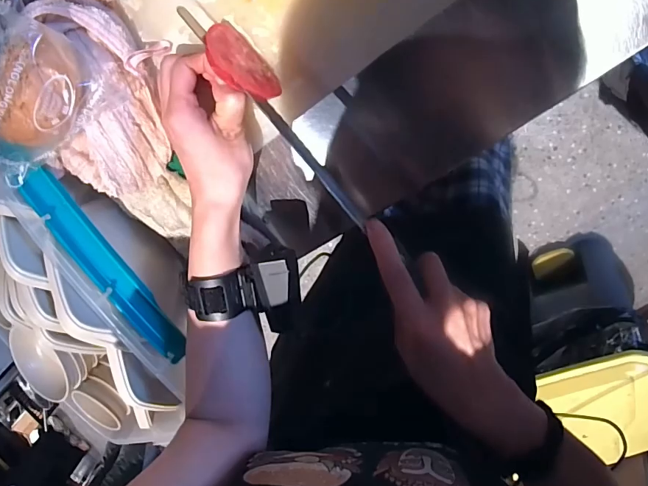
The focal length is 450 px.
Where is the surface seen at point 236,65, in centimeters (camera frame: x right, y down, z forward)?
(-6.2, -12.6, 29.9)

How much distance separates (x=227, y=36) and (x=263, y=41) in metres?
0.031

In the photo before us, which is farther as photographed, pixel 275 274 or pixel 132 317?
pixel 132 317

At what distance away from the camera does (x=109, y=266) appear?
380 mm

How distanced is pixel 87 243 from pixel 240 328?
6.27 inches

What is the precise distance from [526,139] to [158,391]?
3.291ft

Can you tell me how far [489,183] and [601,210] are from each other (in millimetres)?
584

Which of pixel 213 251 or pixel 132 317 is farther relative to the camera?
pixel 132 317

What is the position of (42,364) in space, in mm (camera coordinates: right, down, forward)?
(-364, 166, 490)

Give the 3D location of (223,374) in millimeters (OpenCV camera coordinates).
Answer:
(-82, 109, 354)

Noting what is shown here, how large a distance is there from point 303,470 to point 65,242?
277 mm

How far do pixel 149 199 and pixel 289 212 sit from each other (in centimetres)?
13.8

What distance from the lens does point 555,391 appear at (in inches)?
30.81

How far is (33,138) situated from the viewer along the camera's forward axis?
298 millimetres

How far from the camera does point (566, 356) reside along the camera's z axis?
0.795 meters

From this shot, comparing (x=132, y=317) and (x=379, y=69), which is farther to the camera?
(x=132, y=317)

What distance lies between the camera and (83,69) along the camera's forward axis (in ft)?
1.017

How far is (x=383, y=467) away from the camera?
0.943 feet

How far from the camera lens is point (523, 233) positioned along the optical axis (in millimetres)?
1173

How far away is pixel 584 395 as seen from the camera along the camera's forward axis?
752 millimetres

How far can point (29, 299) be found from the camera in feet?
1.176
